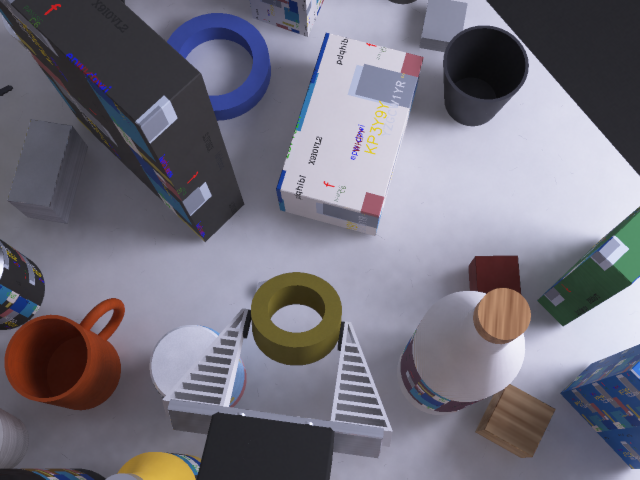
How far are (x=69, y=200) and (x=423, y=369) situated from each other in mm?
405

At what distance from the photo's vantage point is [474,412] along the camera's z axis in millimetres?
745

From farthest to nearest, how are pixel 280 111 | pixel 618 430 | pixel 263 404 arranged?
pixel 280 111 → pixel 263 404 → pixel 618 430

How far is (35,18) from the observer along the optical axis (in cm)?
54.7

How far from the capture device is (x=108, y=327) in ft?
2.434

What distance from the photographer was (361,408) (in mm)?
420

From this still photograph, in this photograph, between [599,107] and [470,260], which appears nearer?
[470,260]

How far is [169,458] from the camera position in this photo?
0.599 m

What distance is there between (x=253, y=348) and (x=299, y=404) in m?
0.067

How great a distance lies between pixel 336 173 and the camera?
2.429 feet

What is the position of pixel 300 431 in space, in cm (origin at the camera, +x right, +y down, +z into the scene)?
(-0.9, 9.3, 39.6)

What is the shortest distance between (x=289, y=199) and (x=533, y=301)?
250mm

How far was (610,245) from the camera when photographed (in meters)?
0.597

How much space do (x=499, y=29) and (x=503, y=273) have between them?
22.7 cm

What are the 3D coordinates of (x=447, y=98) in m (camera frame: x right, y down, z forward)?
(0.124, -0.137, 0.791)

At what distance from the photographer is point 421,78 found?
836 millimetres

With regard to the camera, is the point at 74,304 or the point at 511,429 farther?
the point at 74,304
